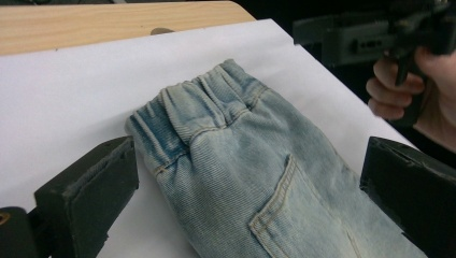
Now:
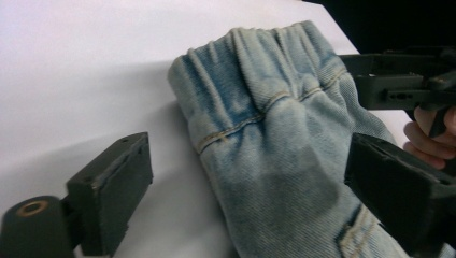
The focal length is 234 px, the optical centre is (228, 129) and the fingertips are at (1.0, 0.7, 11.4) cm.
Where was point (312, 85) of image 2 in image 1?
[237, 109]
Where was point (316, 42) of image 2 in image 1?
[235, 75]
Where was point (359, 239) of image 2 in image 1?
[265, 220]
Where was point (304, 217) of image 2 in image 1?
[223, 213]
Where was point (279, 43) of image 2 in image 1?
[202, 87]
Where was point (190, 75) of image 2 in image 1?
[137, 129]
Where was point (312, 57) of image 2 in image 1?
[234, 87]
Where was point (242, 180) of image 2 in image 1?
[179, 195]
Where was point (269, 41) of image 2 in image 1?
[194, 88]
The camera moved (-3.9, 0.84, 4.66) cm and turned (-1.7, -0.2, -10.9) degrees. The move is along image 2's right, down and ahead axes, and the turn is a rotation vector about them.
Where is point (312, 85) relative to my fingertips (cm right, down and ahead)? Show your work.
In image 1: (237, 109)
Lens distortion: small
Corrected for the turn = (237, 109) rotated by (1.7, 0.2, 10.9) degrees = (242, 104)
Parallax in x = 242 - 312 = -70 px
Pixels from centre = 242 - 228 = 14 px
Depth = (focal length × move right - pixels from centre × move ahead) / parallax = (234 × (-3.9) - 14 × 4.66) / (-70) = (-912.6 - 65.24) / (-70) = -977.84 / (-70) = 14.0 cm
Right of the camera = (x - centre x) × depth / focal length = (312 - 228) × 14.0 / 234 = 5.0 cm
Down from the camera = (y - centre y) × depth / focal length = (85 - 129) × 14.0 / 234 = -2.6 cm
Offset = (right, down, depth) - fingertips = (5.0, -2.6, 14.0) - (1.0, 0.7, 11.4) = (4.0, -3.3, 2.6) cm
Would closing now pinch that exact spot? no
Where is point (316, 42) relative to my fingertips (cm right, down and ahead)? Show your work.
In image 1: (235, 75)
Lens distortion: small
Corrected for the turn = (235, 75) rotated by (1.7, 0.2, 10.9) degrees = (247, 70)
Parallax in x = 247 - 316 = -69 px
Pixels from centre = 247 - 228 = 19 px
Depth = (focal length × move right - pixels from centre × move ahead) / parallax = (234 × (-3.9) - 19 × 4.66) / (-69) = (-912.6 - 88.54) / (-69) = -1001.14 / (-69) = 14.5 cm
Right of the camera = (x - centre x) × depth / focal length = (316 - 228) × 14.5 / 234 = 5.5 cm
Down from the camera = (y - centre y) × depth / focal length = (42 - 129) × 14.5 / 234 = -5.4 cm
Offset = (right, down, depth) - fingertips = (5.5, -5.4, 14.5) - (1.0, 0.7, 11.4) = (4.5, -6.1, 3.1) cm
Would closing now pinch that exact spot? no
